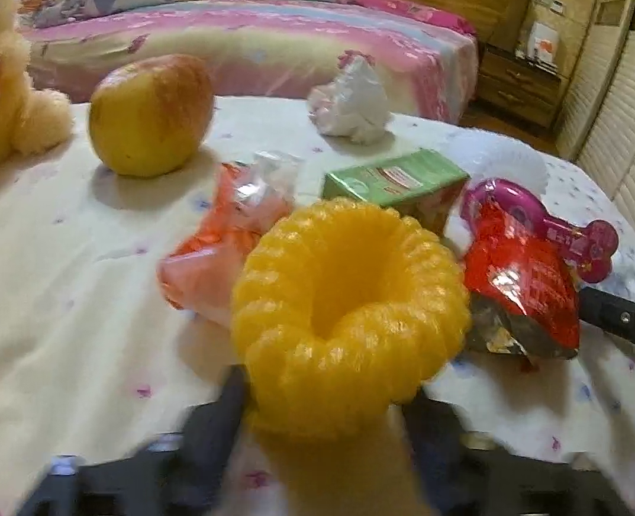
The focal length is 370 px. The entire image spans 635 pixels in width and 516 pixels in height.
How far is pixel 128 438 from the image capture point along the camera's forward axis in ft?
0.372

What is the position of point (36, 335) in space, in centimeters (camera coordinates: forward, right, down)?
(13.2, -13.0, 3.3)

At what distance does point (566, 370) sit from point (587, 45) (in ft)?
8.386

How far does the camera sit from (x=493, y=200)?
0.629 feet

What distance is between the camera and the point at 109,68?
72.1 cm

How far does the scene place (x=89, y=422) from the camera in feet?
0.367

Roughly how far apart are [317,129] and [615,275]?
0.280 metres

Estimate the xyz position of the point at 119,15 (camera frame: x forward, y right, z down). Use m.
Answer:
(0.947, -0.688, -0.862)

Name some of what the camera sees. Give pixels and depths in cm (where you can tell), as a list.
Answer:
- yellow foam fruit net [350, 319]
- floral tablecloth [21, 348]: 12.5 cm

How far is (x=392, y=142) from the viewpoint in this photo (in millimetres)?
319

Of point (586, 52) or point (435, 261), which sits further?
point (586, 52)

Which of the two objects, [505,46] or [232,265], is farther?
[505,46]

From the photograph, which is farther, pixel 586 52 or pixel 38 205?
pixel 586 52

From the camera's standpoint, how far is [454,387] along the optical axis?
151 millimetres

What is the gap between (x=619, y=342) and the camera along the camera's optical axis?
0.177 metres

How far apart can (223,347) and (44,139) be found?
0.263m

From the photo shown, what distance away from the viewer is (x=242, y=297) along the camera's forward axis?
0.325 ft

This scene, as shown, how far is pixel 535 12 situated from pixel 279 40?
2154 mm
